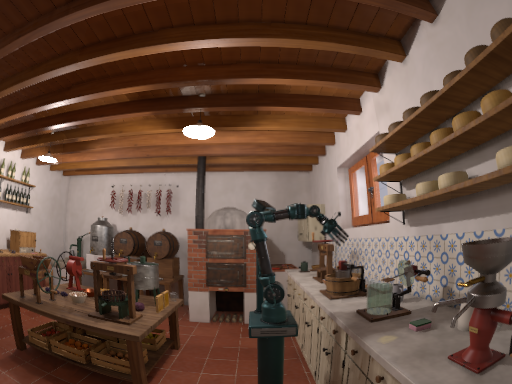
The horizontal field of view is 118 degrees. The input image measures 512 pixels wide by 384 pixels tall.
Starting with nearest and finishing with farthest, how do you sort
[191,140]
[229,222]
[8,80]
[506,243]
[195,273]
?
[506,243] → [8,80] → [191,140] → [195,273] → [229,222]

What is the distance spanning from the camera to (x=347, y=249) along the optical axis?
2716 millimetres

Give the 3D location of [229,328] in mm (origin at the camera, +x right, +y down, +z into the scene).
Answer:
(-375, 1932, 3135)

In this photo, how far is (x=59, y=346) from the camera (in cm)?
142.7

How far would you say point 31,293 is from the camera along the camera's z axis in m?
1.680

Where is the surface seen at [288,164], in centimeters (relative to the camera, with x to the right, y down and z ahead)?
(54.1, -45.8, 409.0)

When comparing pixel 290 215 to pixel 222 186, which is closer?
pixel 290 215

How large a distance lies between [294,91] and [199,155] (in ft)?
6.128

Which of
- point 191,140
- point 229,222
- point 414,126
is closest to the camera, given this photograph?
point 414,126

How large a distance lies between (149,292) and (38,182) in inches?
125.14

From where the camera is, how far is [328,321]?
1418 millimetres

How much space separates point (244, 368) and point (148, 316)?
1050mm

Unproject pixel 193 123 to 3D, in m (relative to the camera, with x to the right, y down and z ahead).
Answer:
(-0.708, -0.776, 2.678)

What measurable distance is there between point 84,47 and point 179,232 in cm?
367.7

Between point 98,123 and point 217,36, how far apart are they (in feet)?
7.204

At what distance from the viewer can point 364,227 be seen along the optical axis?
228.6cm

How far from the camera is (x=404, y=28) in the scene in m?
1.263

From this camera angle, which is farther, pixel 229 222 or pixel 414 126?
pixel 229 222

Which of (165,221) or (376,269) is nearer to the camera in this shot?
(376,269)

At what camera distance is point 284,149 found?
11.746 feet

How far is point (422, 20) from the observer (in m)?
1.086

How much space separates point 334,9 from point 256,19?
0.513 meters

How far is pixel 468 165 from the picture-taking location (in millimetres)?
943
